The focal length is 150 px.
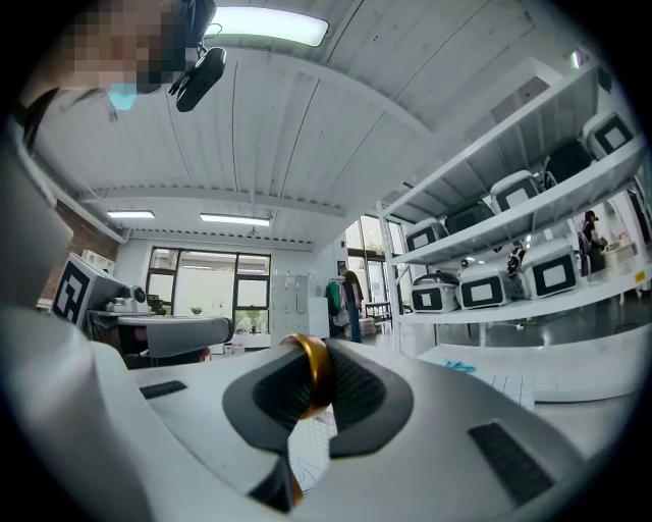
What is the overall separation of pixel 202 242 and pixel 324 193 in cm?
314.8

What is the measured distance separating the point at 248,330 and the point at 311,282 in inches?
77.35

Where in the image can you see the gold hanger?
[318,369]

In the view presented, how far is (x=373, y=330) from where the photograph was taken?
3225 mm

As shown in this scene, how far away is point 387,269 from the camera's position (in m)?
1.141

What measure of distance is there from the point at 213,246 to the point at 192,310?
2.588 meters

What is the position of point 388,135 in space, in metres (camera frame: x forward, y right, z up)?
(1.429, 0.727, 1.439)

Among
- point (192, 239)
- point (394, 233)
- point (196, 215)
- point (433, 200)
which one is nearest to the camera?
point (433, 200)

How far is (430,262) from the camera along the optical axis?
119.6cm

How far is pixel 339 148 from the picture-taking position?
1.624 meters

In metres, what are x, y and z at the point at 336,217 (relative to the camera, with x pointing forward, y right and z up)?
(2.773, 0.198, 0.763)

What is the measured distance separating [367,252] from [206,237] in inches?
179.02

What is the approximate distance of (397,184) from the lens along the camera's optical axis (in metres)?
1.822

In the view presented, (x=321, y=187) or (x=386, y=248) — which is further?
(x=321, y=187)

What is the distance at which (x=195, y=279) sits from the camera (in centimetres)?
311.3

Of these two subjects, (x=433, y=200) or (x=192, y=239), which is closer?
(x=433, y=200)

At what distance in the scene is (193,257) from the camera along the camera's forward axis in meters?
3.238

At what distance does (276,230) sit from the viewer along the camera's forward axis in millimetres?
3456
